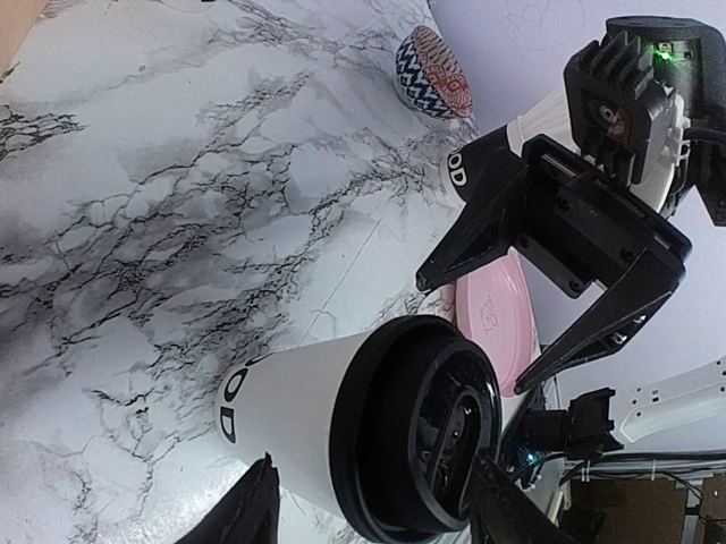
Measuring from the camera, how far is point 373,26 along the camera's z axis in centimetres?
38.6

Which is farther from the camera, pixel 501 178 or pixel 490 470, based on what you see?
pixel 501 178

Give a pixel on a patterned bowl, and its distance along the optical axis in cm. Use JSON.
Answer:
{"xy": [433, 90], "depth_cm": 33.9}

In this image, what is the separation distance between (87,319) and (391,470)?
15.0cm

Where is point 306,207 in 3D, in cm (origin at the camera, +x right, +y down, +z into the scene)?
(-4.4, -5.0, 26.4)

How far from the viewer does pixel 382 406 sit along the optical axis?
10.8 cm

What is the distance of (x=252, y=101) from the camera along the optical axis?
240 mm

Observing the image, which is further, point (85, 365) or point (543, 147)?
point (543, 147)

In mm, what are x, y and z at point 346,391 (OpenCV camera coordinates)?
(-7, 33, 110)

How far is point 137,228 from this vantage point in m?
0.171

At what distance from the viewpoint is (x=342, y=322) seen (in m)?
0.270

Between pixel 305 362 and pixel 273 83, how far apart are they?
0.714 feet

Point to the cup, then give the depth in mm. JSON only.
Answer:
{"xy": [307, 414], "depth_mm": 119}

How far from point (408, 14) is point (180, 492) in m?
0.612

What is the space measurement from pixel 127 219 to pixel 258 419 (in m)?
0.120

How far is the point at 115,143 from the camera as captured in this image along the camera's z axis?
164mm

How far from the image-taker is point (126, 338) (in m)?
0.159

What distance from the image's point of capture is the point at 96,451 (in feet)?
0.440

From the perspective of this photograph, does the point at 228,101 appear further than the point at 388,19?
No
